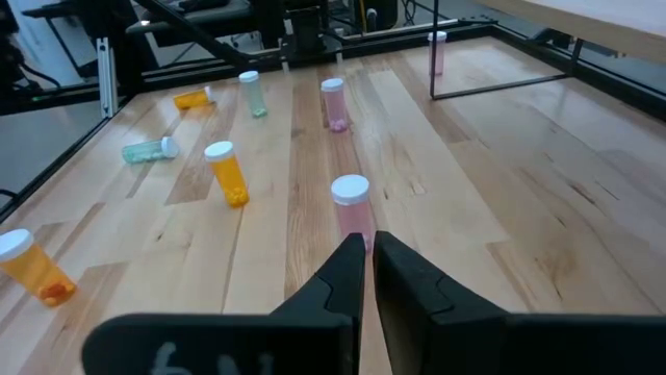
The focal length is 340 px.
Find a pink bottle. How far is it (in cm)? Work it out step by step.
Position in the image: (350, 188)
Opposite edges: (338, 215), (370, 211)
Span in pixels = √((370 - 338)² + (215 - 211)²) = 32 px
Real span ≈ 2.3 cm
Depth = focal length × real span / span in pixels = 340 × 2.3 / 32 = 24.4 cm
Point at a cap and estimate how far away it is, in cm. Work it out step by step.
Position in the image: (219, 151)
Opposite edges: (204, 151), (233, 151)
Span in pixels = 233 - 204 = 29 px
Real span ≈ 2.7 cm
Depth = focal length × real span / span in pixels = 340 × 2.7 / 29 = 31.7 cm
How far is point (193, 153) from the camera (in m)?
0.437
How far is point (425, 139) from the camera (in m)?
0.389
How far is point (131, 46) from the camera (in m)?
0.632
